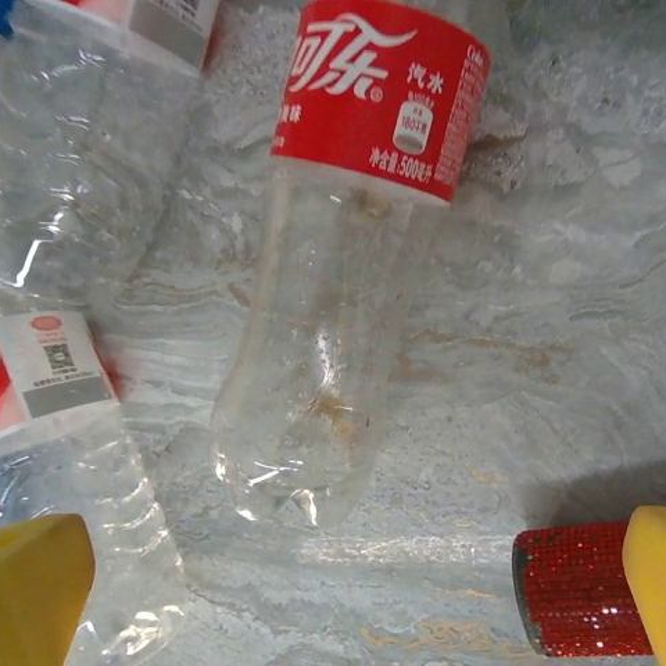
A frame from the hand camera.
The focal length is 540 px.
- To push the red-labelled bottle at (337, 278) away from the red glittery tube at (575, 590), which side of the red-labelled bottle at (337, 278) does my hand go on, right or left, from the camera's view?
= right
- If the red glittery tube at (575, 590) and the red-labelled bottle at (337, 278) are sorted by x with reverse=True, which ends up last, the red-labelled bottle at (337, 278) or the red glittery tube at (575, 590)?
= the red-labelled bottle
- If the photo were a map with north at the top, would the red-labelled bottle at (337, 278) be south of the red glittery tube at (575, 590)?
= no
